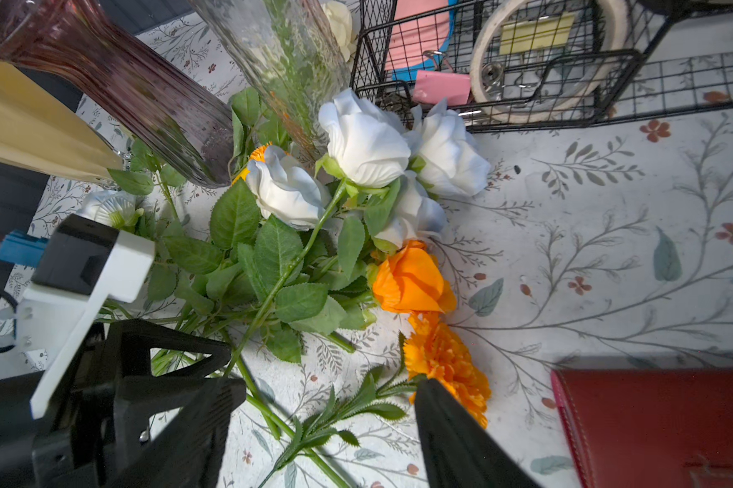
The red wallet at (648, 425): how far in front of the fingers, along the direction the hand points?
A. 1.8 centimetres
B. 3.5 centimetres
B
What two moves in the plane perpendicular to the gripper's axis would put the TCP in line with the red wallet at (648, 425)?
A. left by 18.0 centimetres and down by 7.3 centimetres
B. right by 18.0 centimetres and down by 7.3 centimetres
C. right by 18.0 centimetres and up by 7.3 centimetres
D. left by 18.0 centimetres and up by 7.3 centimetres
B
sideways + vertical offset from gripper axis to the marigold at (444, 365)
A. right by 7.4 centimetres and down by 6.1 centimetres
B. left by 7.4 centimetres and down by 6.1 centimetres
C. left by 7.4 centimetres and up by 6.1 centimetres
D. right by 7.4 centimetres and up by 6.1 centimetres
A
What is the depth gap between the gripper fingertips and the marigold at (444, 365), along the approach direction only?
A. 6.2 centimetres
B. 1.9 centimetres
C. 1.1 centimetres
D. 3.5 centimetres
A
